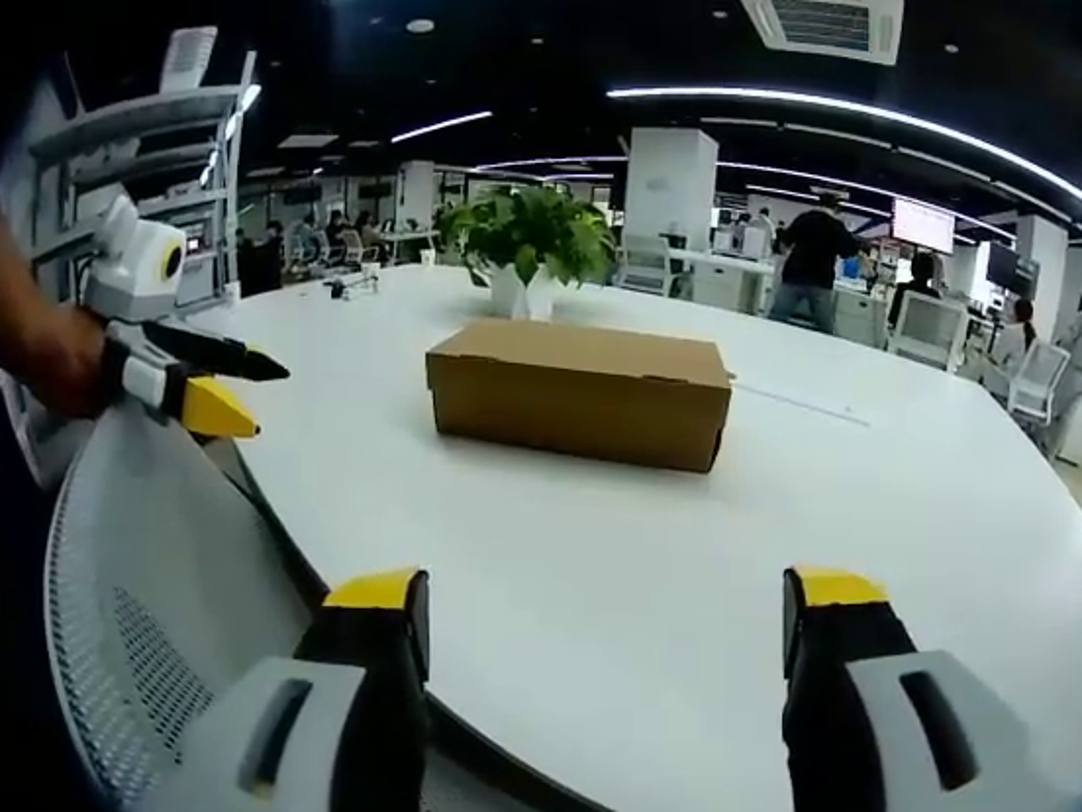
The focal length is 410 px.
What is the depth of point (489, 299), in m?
1.07
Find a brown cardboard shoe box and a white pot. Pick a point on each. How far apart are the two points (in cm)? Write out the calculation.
Brown cardboard shoe box: at (634, 399), depth: about 37.3 cm
White pot: at (516, 301), depth: about 85.3 cm
Gap in the image plane: about 29.0 cm
Depth gap = 85.3 - 37.3 = 48.0 cm
Distance = sqrt(gap in the image plane^2 + depth gap^2) = sqrt(29.0^2 + 48.0^2) = 56.1 cm
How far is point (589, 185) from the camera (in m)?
5.59
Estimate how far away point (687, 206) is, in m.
5.42
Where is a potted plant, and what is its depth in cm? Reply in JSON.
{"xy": [530, 242], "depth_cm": 76.8}
